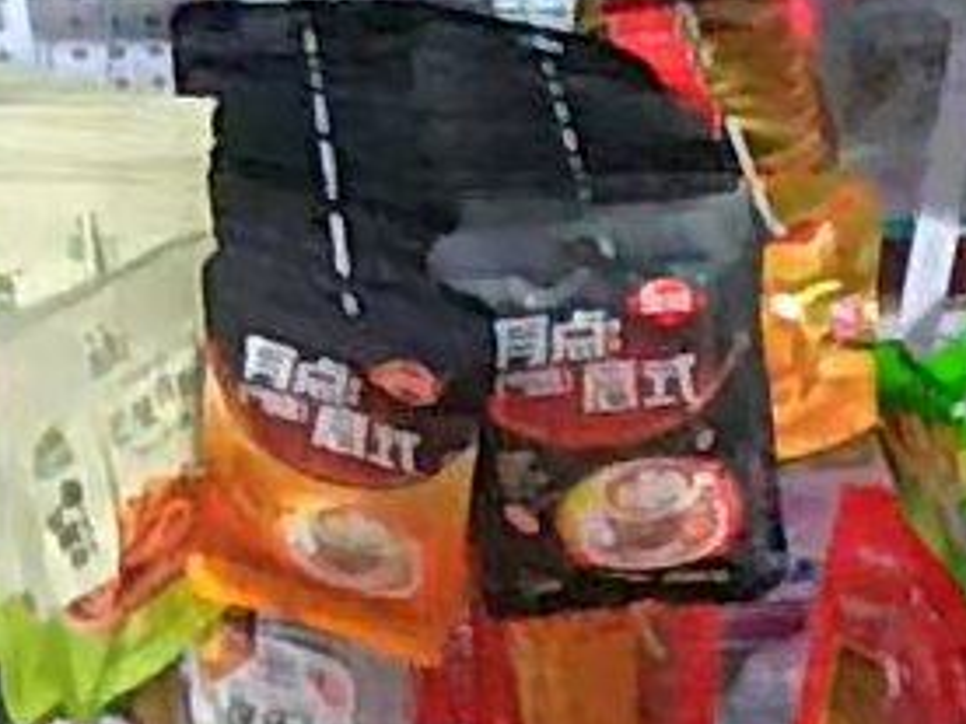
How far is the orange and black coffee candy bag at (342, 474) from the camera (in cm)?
80.3
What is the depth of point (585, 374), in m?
0.760
